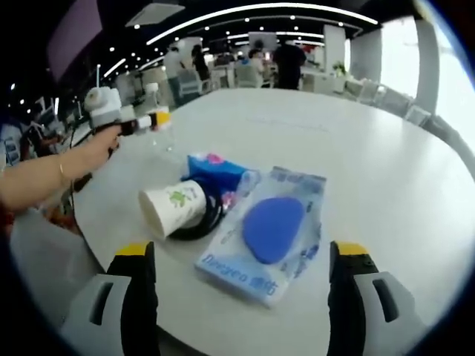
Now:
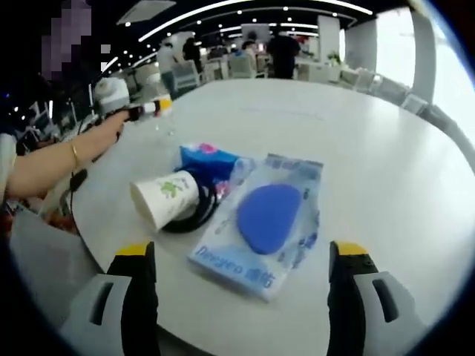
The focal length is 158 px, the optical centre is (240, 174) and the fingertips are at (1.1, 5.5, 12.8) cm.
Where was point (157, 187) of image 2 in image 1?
[166, 196]
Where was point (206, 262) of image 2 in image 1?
[213, 270]
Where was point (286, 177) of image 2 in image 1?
[291, 190]
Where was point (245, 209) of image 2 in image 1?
[250, 220]
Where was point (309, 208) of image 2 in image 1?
[311, 221]
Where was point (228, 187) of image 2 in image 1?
[234, 198]
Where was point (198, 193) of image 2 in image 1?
[205, 203]
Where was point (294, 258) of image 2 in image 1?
[296, 268]
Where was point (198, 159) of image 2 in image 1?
[206, 169]
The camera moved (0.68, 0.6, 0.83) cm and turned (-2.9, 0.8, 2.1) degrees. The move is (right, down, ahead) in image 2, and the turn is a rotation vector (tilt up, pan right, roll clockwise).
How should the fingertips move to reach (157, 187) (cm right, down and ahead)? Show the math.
Match in image 1: (166, 196)
Lens distortion: small
With the camera's turn undone = (166, 196) rotated by (2.9, -0.8, -2.1) degrees = (164, 191)
Shift in x = 164 − 157 = 7 px, too small to triangulate
Estimated depth ≈ 17.0 cm
Right of the camera ≈ -9.9 cm
Down from the camera ≈ 1.5 cm
From the fingertips = (right, down, depth) − fingertips = (-9.9, 1.5, 17.0) − (1.1, 5.5, 12.8) = (-11.0, -4.0, 4.2) cm
Between the fingers? no
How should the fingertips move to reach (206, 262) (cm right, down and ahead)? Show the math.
Match in image 1: (213, 270)
Lens distortion: too large to triangulate
Estimated depth ≈ 14.3 cm
Right of the camera ≈ -3.5 cm
Down from the camera ≈ 9.2 cm
From the fingertips = (right, down, depth) − fingertips = (-3.5, 9.2, 14.3) − (1.1, 5.5, 12.8) = (-4.6, 3.7, 1.5) cm
Between the fingers? no
